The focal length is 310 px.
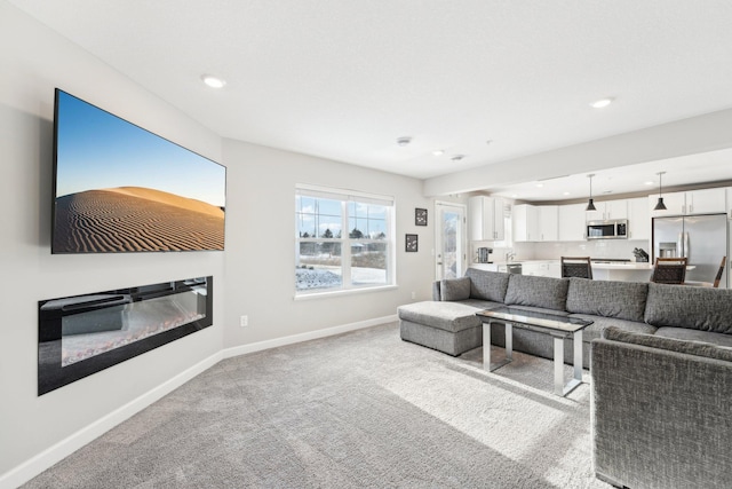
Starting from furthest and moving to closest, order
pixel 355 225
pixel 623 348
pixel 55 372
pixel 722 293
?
pixel 355 225 > pixel 722 293 > pixel 55 372 > pixel 623 348

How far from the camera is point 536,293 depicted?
3.86 m

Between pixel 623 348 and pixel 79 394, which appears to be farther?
pixel 79 394

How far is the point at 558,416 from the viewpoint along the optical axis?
7.31 feet

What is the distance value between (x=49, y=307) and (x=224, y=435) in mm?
1267

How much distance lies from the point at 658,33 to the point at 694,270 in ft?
18.1

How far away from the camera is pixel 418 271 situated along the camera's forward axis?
5.51 metres

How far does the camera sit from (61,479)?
1.66 m

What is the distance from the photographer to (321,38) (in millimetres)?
1833

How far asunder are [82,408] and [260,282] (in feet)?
6.28

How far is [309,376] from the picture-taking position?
2.94 m

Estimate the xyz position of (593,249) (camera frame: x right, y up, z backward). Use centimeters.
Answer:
(536, -11, -740)

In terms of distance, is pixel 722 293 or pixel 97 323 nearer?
pixel 97 323

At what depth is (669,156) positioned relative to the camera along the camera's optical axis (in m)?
3.12

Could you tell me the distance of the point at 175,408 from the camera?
7.80ft

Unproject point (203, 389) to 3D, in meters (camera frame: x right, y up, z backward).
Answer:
(-1.39, -1.24, -2.68)

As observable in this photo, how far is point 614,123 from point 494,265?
3.42 m

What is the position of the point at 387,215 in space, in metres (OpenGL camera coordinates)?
(0.35, 0.47, -5.17)

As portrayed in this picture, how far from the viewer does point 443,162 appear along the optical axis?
448 centimetres

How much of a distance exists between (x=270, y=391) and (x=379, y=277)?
8.90 feet

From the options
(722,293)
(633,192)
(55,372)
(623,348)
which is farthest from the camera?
(633,192)

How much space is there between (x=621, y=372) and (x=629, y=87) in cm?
218

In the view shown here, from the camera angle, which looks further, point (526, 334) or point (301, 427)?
point (526, 334)
